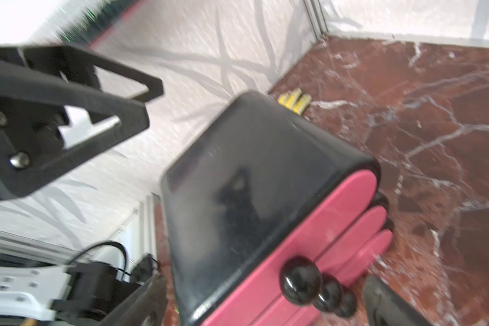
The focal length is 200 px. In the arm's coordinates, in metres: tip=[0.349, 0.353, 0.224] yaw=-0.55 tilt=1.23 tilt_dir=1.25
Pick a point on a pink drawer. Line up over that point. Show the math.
Pink drawer: pixel (345, 204)
Spot straight below the gripper: (311, 302)
Gap right in the picture ≈ 0.036 m
Gap up in the picture ≈ 0.054 m
Picture right, in the arm's axes = (cos(yaw), sin(yaw)) = (cos(-0.55), sin(-0.55)) = (0.853, -0.523)
Picture up, in the arm's axes = (-sin(yaw), cos(yaw)) = (0.523, 0.853)
Move = gap right × picture right + gap up × picture up = 0.036 × (0.853, -0.523) + 0.054 × (0.523, 0.853) = (0.059, 0.027) m
Target = tip + move = (0.349, 0.353) + (0.059, 0.027) = (0.408, 0.380) m
Distance to move = √(0.059² + 0.027²) = 0.065 m
Lined up already (within 0.02 m)? 0.065 ≥ 0.02, so no
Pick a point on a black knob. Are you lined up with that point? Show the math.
Black knob: pixel (300, 276)
Spot straight below the gripper: (311, 302)
Gap right in the picture ≈ -0.002 m
Gap up in the picture ≈ 0.013 m
Picture right, in the arm's axes = (cos(yaw), sin(yaw)) = (cos(-0.55), sin(-0.55)) = (0.853, -0.523)
Picture up, in the arm's axes = (-sin(yaw), cos(yaw)) = (0.523, 0.853)
Move = gap right × picture right + gap up × picture up = -0.002 × (0.853, -0.523) + 0.013 × (0.523, 0.853) = (0.005, 0.012) m
Target = tip + move = (0.349, 0.353) + (0.005, 0.012) = (0.354, 0.365) m
Distance to move = √(0.005² + 0.012²) = 0.013 m
Lined up (within 0.02 m)? 0.013 < 0.02, so yes
